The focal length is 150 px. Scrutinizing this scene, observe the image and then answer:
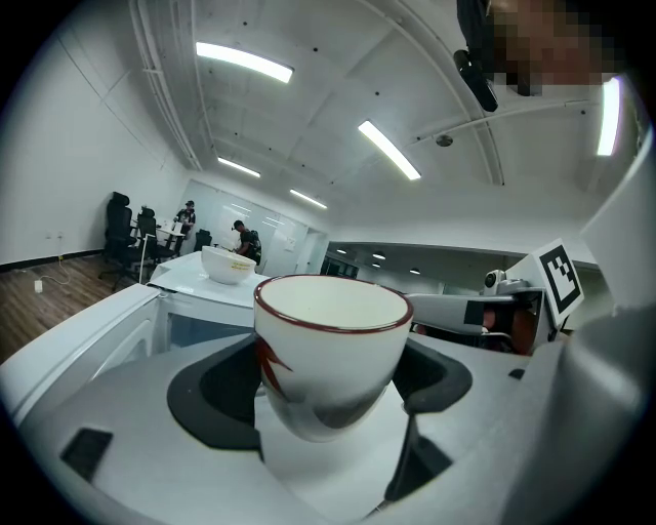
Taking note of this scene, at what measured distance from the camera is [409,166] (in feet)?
6.033

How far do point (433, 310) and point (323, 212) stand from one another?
6164 mm

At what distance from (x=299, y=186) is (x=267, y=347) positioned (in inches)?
235.24

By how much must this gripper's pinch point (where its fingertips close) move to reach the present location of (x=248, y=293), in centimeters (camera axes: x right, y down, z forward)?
(-14.3, 0.5, 13.7)

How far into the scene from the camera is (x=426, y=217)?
2.874m

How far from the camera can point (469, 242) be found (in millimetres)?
2086

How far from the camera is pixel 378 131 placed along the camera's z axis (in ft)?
4.832

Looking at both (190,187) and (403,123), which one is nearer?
(403,123)

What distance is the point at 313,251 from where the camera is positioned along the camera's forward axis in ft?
19.324

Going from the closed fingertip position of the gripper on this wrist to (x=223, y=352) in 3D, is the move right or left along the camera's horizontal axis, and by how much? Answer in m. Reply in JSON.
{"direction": "left", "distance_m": 0.056}

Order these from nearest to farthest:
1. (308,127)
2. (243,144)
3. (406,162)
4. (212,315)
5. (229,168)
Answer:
(212,315)
(406,162)
(308,127)
(243,144)
(229,168)

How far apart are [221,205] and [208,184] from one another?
35.54 inches

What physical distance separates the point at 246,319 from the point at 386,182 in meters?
4.453

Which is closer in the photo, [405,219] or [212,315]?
[212,315]

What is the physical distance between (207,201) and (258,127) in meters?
2.827

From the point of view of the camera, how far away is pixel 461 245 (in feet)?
7.224

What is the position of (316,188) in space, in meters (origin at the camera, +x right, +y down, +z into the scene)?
(-0.392, -2.583, 5.252)

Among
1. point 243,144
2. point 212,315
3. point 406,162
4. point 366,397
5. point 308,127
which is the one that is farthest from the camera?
point 243,144

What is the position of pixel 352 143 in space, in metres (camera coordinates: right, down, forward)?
(0.543, -2.552, 2.881)

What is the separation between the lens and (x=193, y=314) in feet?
0.494

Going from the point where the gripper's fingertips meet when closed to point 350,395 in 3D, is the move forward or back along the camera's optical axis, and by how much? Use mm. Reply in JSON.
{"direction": "back", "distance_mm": 52}

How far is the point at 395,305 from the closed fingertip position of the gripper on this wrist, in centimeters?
5.7

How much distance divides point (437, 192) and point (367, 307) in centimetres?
380.3

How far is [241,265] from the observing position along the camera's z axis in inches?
8.86

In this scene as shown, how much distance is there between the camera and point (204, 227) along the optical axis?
4.117 m

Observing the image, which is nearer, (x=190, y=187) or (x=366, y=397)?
(x=366, y=397)

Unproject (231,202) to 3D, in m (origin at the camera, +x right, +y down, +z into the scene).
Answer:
(-3.171, -1.902, 4.468)
